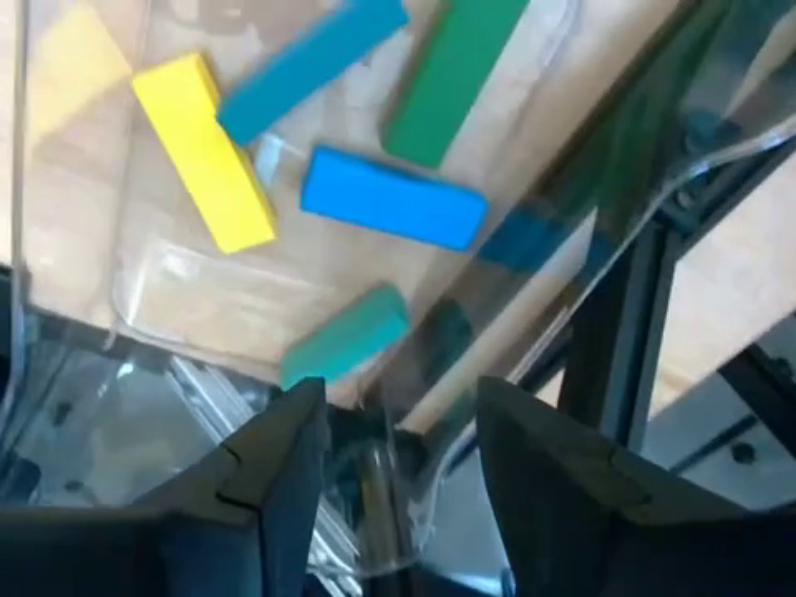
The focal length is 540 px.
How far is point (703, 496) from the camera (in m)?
0.060
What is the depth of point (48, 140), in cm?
21.7
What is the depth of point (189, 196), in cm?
23.5
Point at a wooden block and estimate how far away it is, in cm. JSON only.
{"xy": [176, 92], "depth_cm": 19.2}
